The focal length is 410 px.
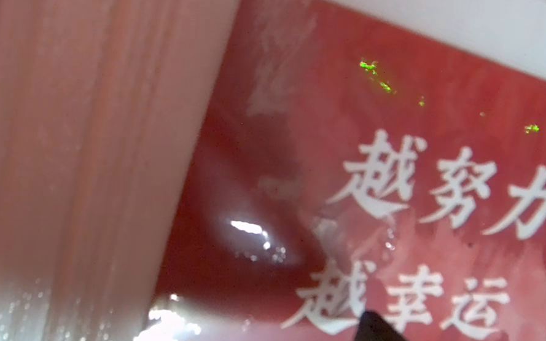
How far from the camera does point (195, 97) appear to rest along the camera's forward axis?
8.1 cm

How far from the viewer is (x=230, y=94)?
0.278ft

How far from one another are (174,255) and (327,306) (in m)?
0.045

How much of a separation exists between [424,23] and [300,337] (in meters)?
0.078

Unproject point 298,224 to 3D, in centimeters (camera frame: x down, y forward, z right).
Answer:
(1.1, 10.5, 0.5)

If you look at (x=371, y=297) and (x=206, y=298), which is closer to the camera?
(x=206, y=298)

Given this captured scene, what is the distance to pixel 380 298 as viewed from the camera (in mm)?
127

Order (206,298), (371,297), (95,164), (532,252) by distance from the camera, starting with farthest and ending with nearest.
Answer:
(532,252) > (371,297) > (206,298) > (95,164)

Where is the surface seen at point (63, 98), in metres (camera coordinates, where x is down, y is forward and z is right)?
(-0.012, 0.069, -0.038)

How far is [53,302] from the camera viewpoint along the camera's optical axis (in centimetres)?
8.1

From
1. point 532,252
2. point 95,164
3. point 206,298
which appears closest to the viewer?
point 95,164

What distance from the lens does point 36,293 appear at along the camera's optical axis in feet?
0.259

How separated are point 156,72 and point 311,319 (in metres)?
0.074

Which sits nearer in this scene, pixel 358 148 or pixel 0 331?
pixel 0 331

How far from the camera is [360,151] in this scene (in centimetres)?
10.6

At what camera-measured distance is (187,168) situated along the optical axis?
0.282ft

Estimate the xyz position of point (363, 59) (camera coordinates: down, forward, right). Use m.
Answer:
(-0.024, 0.098, 0.019)

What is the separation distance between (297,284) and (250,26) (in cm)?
6.1

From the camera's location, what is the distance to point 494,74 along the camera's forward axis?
11.8cm

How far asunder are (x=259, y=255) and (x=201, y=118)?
0.036 metres

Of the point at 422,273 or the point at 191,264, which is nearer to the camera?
the point at 191,264

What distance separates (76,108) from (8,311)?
0.042 metres

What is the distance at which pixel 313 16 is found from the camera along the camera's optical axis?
0.088 m
